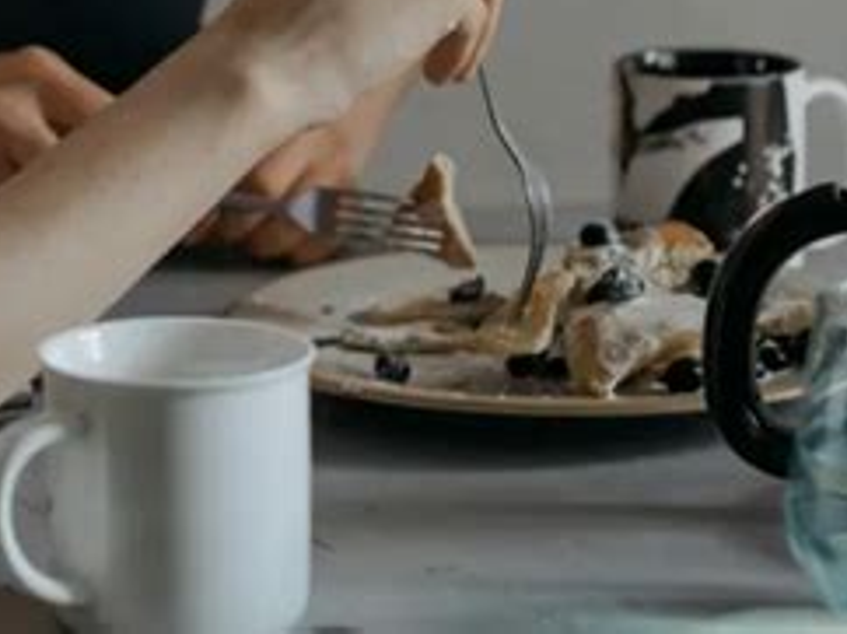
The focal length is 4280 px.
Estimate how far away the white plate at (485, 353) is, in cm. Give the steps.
Opposite edges: (233, 310), (704, 321)
Actual size ≈ 17.3 cm
Size in pixels = sqrt((704 - 233)^2 + (321 - 310)^2) = 471 px
Distance from the camera = focal length * actual size / size in pixels = 4280 * 17.3 / 471 = 157.2 cm
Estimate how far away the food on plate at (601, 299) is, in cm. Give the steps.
Opposite edges: (320, 337), (805, 337)
Actual size ≈ 17.9 cm
Size in pixels = 805 - 320 = 485 px
Distance from the camera = focal length * actual size / size in pixels = 4280 * 17.9 / 485 = 158.0 cm
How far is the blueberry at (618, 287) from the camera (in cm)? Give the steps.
Opposite edges: (583, 298), (645, 286)
Actual size ≈ 2.3 cm
Size in pixels = sqrt((645 - 583)^2 + (298 - 286)^2) = 63 px
Distance from the camera = focal length * actual size / size in pixels = 4280 * 2.3 / 63 = 156.3 cm
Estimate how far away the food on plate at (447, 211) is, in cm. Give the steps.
Opposite edges: (435, 154), (462, 268)
Actual size ≈ 4.7 cm
Size in pixels = sqrt((462 - 435)^2 + (268 - 154)^2) = 117 px
Distance from the camera = focal length * actual size / size in pixels = 4280 * 4.7 / 117 = 171.9 cm
